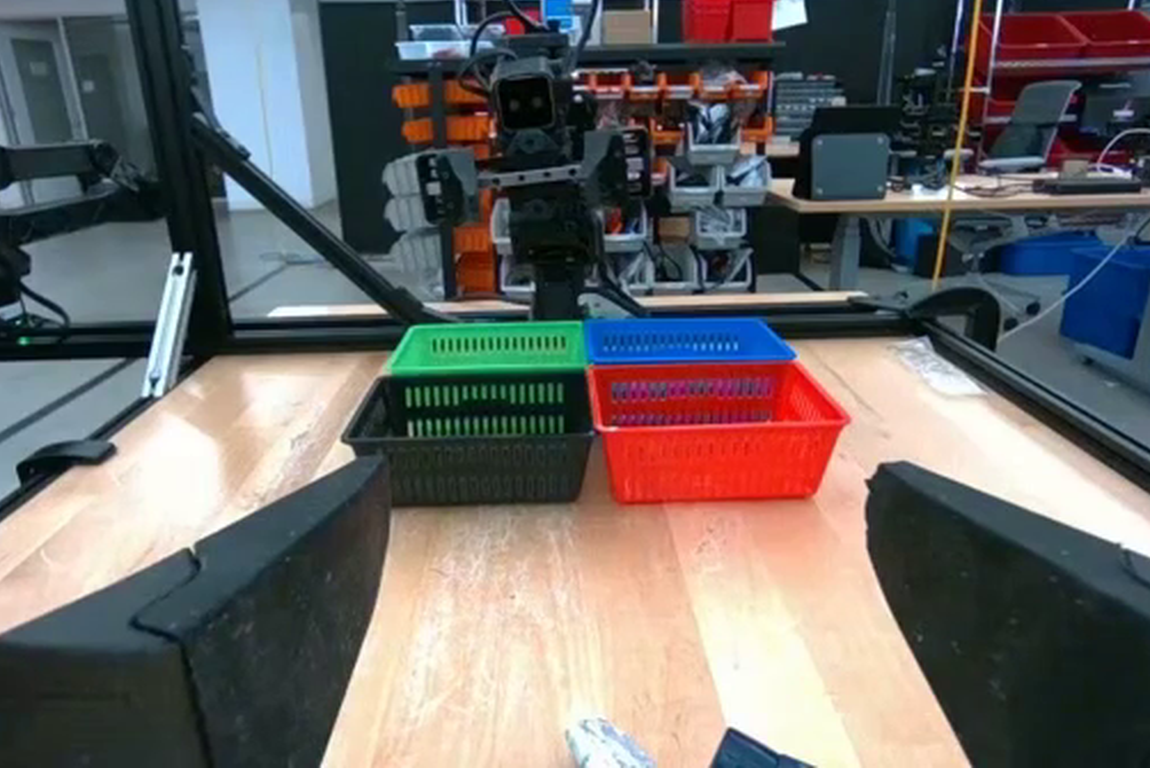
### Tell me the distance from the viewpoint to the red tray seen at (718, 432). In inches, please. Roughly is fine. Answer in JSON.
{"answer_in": 17}

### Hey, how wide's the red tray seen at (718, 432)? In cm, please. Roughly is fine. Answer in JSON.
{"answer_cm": 14}

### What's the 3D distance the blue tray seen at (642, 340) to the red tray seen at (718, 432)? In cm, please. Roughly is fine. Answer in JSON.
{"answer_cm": 19}

